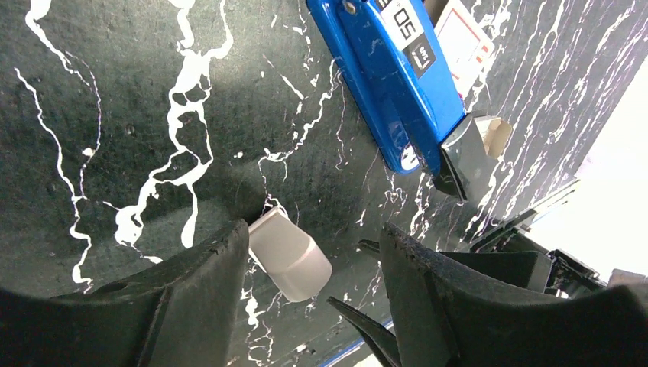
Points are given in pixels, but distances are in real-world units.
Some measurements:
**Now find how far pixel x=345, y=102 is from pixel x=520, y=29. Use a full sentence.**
Measured point to point, pixel x=520, y=29 and pixel x=345, y=102 are 17.8 cm apart.

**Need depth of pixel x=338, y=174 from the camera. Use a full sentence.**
Pixel x=338, y=174 appears at a camera distance of 21.0 cm.

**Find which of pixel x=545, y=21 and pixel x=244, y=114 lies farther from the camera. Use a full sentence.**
Comparing how far pixel x=545, y=21 and pixel x=244, y=114 are from the camera, the farther is pixel x=545, y=21.

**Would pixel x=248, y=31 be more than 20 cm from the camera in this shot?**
No

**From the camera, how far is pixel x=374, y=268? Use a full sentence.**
The camera is separated from pixel x=374, y=268 by 31.1 cm.

